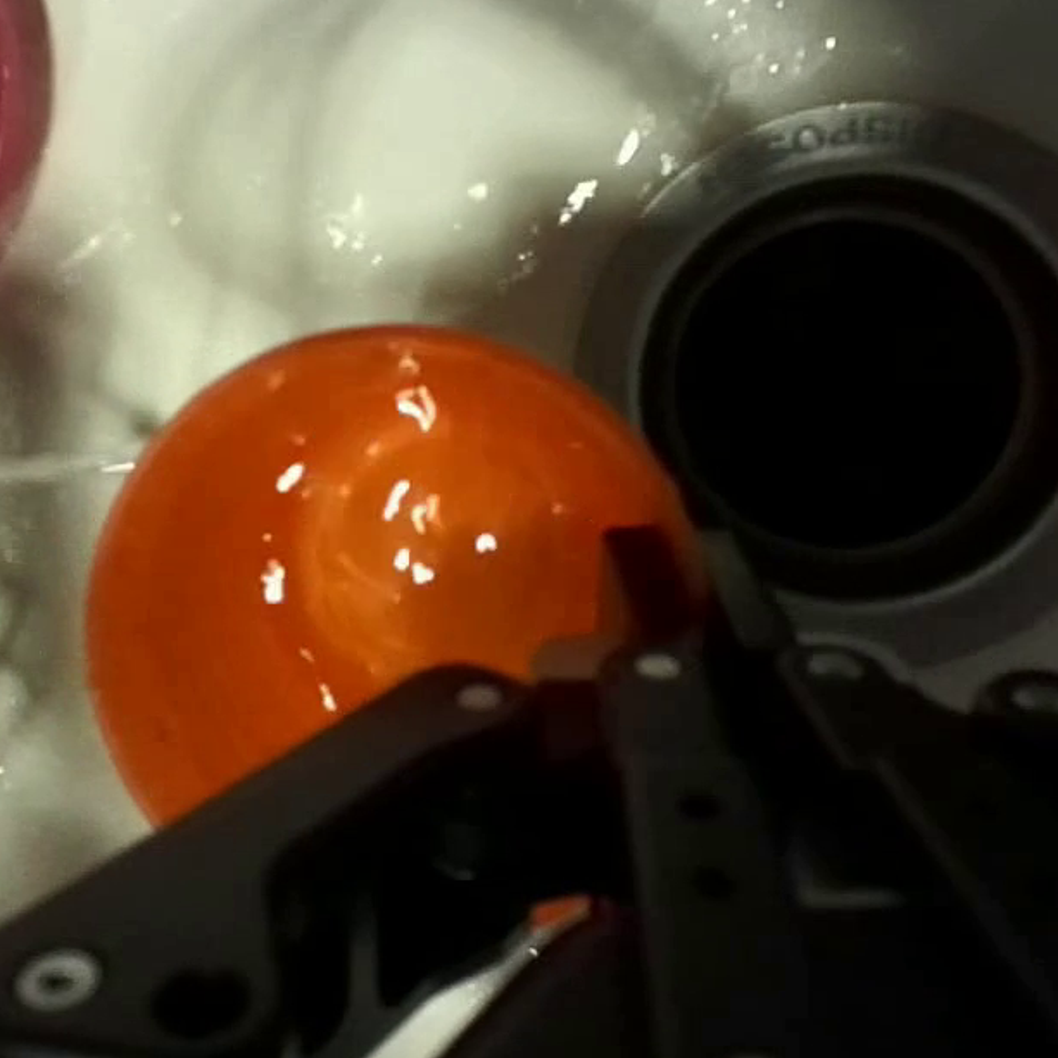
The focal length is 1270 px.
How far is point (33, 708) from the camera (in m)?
0.293
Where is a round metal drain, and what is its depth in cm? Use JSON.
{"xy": [875, 339], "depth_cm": 25.6}
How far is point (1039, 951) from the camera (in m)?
0.081
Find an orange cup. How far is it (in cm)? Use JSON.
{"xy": [368, 508], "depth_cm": 20.9}
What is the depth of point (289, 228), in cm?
27.6
